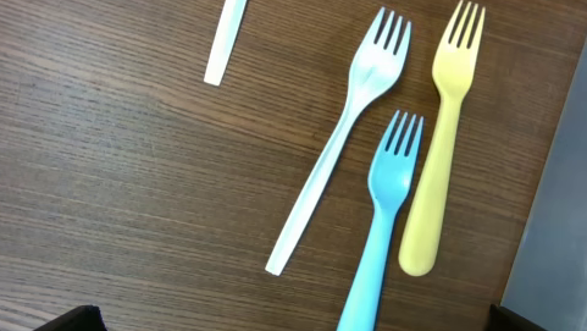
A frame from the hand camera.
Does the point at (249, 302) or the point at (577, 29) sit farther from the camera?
The point at (577, 29).
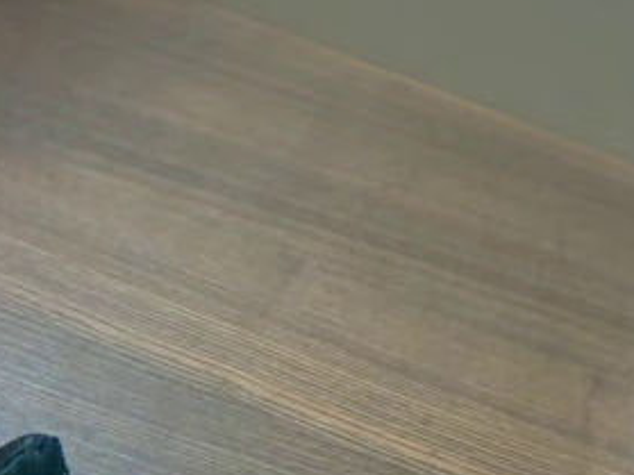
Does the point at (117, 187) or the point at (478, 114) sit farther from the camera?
The point at (478, 114).
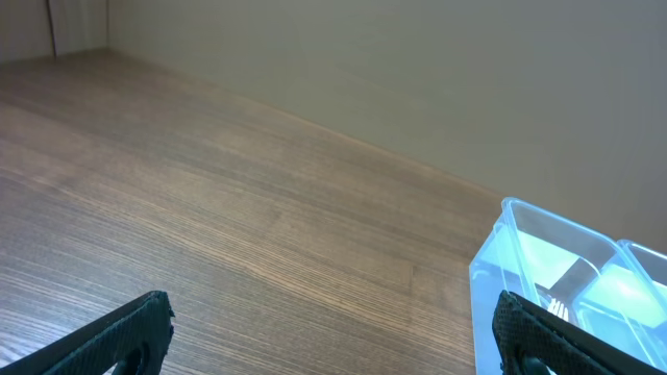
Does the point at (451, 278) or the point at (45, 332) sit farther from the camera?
The point at (451, 278).
